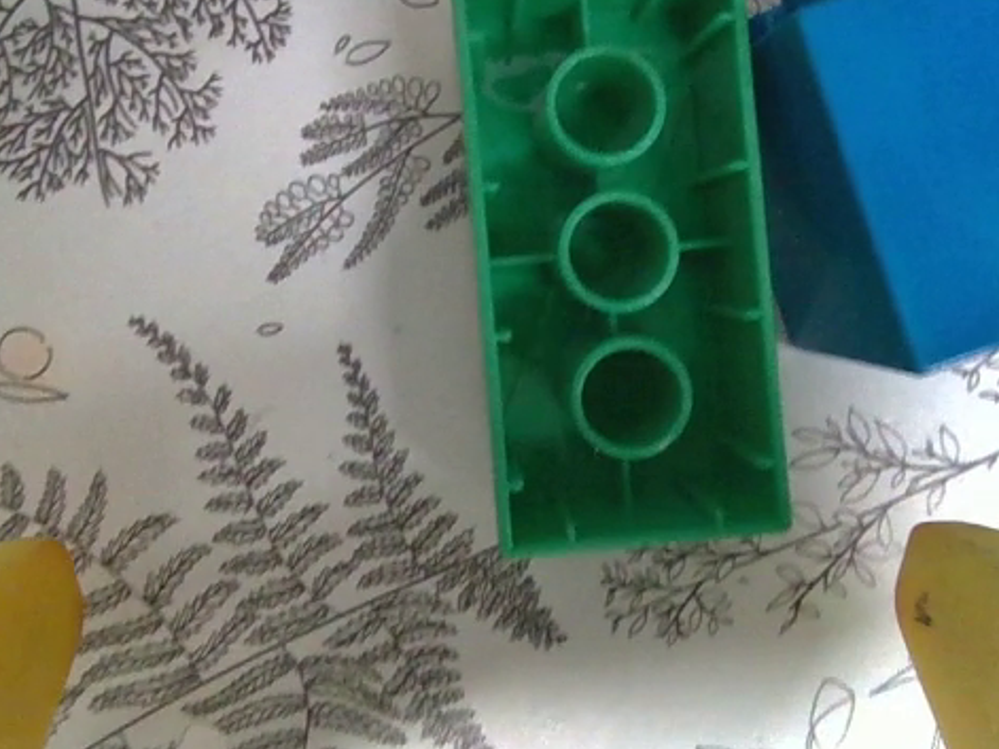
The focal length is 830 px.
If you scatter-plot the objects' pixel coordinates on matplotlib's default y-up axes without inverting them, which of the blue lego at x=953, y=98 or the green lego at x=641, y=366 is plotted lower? the blue lego
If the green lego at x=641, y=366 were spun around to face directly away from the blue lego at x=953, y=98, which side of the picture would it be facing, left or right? left
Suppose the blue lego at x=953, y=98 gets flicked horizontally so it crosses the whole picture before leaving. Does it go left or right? left
